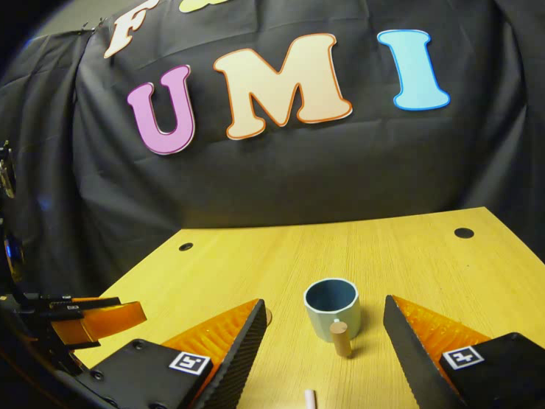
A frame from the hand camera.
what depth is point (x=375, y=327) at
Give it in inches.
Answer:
Roughly 11.4 inches
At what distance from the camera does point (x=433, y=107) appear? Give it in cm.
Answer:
Roughly 50.7 centimeters
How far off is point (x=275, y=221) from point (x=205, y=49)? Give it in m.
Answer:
Roughly 0.698 meters
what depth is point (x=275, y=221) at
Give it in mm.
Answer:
Roughly 781 millimeters
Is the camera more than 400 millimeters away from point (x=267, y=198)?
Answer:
Yes
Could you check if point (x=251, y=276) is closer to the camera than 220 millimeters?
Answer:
No
